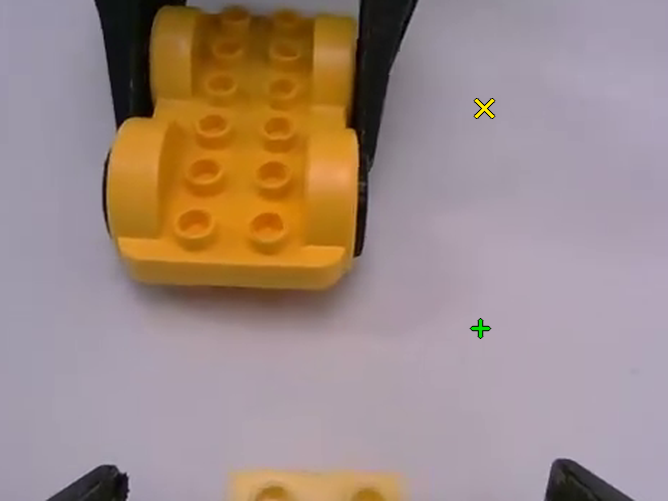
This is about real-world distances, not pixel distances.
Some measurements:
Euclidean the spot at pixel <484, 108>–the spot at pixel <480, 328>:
9.6 centimeters
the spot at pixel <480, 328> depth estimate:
14.9 centimeters
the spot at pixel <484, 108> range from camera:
21.0 centimeters
